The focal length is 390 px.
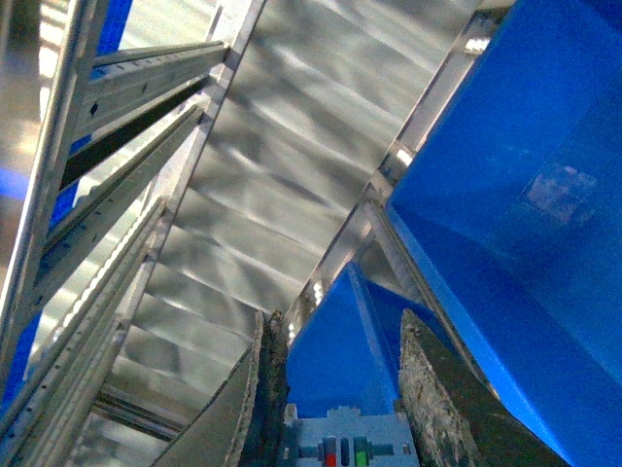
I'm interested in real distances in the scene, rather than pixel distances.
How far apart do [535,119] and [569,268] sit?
20.7cm

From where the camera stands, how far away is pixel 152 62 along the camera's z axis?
393 millimetres

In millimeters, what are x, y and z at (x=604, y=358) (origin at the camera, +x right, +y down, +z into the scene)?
(302, 124, 395)

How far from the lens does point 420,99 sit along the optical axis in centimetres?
116.4

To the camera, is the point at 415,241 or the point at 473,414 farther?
the point at 415,241

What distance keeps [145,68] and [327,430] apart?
0.380 metres

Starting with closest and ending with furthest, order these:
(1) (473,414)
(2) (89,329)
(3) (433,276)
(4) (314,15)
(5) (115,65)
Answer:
(1) (473,414) < (5) (115,65) < (3) (433,276) < (2) (89,329) < (4) (314,15)

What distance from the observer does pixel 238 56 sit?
1065 millimetres

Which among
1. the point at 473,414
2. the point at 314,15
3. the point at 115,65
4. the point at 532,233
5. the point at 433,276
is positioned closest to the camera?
the point at 473,414

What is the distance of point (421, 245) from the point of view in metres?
0.472

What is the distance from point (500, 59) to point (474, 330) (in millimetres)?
358

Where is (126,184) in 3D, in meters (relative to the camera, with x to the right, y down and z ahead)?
(-0.262, -0.076, 0.547)

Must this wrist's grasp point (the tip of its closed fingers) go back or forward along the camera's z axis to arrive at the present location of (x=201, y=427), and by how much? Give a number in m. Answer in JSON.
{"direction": "back", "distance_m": 0.036}

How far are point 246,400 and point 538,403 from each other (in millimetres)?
273

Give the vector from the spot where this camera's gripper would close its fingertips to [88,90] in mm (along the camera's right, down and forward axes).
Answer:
(-157, -121, 157)

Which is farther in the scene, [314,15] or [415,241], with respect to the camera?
[314,15]

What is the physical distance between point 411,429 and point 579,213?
0.517m

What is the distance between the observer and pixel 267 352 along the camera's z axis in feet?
0.263

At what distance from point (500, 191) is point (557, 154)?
9.0 centimetres

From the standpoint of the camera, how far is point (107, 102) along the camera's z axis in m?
0.302

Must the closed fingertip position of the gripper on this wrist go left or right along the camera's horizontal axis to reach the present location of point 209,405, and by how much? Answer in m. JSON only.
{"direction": "left", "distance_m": 0.026}

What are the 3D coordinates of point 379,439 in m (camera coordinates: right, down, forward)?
(0.015, 0.044, 0.085)

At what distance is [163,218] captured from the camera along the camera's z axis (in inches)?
51.55

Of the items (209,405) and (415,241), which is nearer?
(209,405)

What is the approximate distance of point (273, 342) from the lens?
83mm

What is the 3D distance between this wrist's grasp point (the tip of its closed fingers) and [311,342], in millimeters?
640

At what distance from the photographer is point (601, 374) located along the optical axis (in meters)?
0.374
